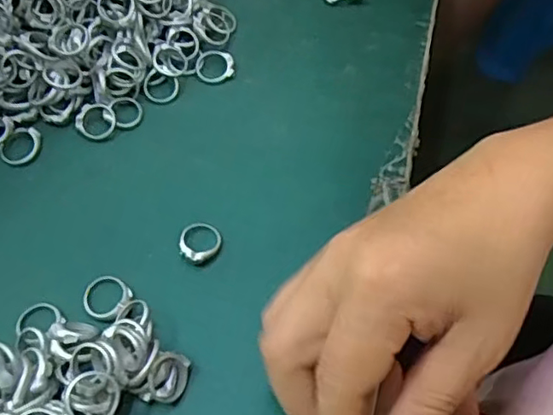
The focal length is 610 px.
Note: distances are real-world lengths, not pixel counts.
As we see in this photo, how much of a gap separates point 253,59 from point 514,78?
1048 mm

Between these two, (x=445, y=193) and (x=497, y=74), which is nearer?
(x=445, y=193)

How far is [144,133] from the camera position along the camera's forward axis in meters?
0.328

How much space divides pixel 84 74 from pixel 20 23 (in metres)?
0.043

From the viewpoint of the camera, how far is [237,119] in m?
0.335

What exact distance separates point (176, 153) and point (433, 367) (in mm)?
173

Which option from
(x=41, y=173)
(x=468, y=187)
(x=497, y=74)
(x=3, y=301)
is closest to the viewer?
(x=468, y=187)

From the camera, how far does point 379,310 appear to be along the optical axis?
20.2cm

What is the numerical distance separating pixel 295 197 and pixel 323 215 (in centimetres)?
1.8

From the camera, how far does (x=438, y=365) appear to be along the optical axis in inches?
8.63

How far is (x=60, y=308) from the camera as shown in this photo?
0.897 ft

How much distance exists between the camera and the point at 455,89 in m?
1.235

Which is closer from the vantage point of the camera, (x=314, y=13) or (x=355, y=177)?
(x=355, y=177)

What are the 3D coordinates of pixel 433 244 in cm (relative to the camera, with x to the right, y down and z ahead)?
(5.3, 1.3, 20.7)

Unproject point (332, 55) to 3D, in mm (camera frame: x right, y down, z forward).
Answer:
(33, -90, 361)

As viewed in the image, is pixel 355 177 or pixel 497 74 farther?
pixel 497 74

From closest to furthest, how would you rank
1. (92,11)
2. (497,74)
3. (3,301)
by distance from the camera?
1. (3,301)
2. (92,11)
3. (497,74)

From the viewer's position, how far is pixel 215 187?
0.311 meters

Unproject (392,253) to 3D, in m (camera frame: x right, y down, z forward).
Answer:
(0.039, 0.015, 0.206)

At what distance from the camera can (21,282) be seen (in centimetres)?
28.3

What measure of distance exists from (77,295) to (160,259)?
0.041 metres

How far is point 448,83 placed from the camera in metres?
1.257

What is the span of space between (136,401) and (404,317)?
0.121 metres
